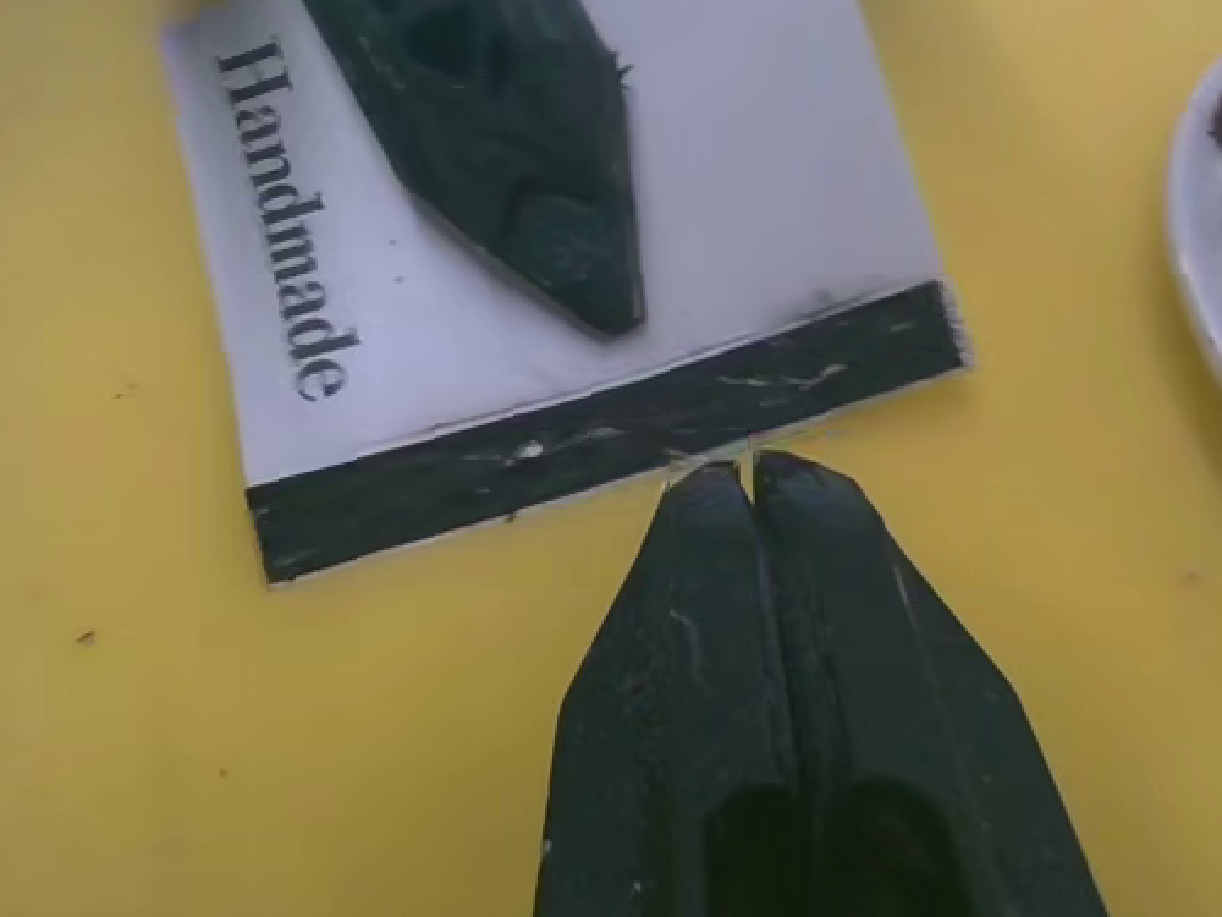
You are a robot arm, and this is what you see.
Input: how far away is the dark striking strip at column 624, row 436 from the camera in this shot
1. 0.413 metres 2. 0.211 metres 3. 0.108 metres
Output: 3.
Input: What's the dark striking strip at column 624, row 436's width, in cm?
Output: 1.0 centimetres
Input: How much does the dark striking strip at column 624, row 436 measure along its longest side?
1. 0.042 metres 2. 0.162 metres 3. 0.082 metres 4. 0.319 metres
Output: 3.
